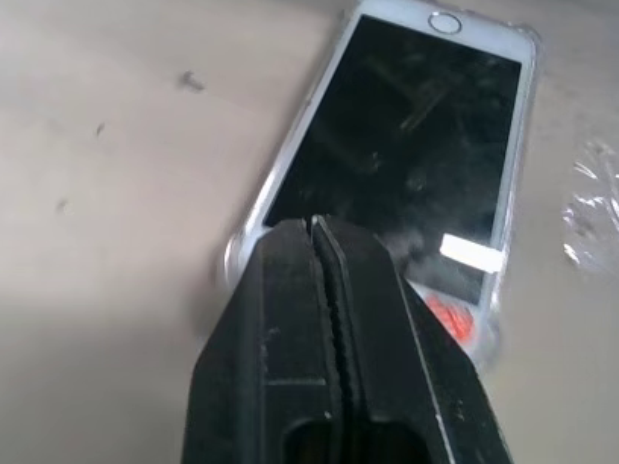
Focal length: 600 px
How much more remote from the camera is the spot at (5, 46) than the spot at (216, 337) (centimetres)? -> 8.5
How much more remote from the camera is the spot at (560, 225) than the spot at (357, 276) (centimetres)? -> 7.6
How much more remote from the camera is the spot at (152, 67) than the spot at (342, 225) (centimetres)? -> 7.3
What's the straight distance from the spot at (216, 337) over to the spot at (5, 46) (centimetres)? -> 12.8
